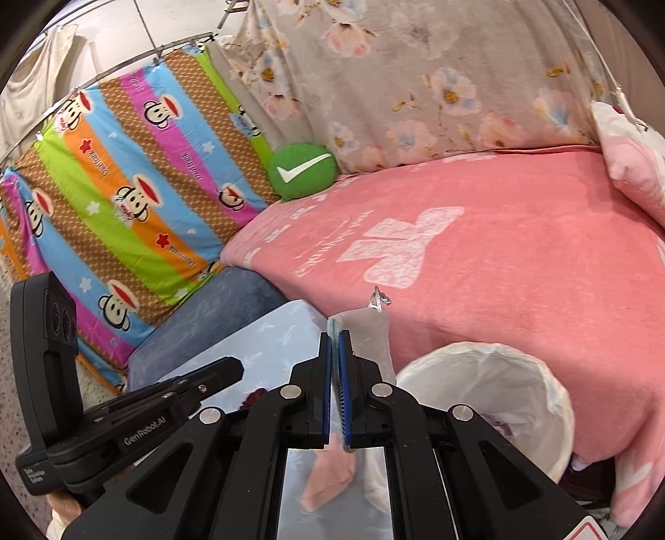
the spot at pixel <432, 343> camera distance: 36.5 cm
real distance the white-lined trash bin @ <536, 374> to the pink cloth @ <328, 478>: 28.3 cm
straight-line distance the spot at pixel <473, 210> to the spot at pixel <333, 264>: 33.1 cm
